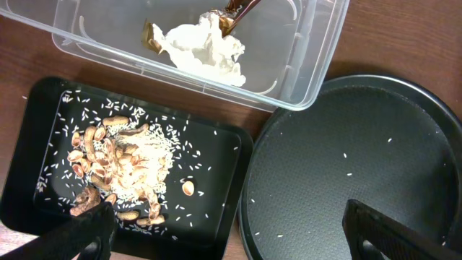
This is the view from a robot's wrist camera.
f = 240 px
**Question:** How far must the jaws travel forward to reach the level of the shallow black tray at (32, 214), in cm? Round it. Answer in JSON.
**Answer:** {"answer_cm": 15}

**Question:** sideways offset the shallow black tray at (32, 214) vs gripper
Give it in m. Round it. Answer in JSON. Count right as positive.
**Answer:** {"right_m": -0.26}

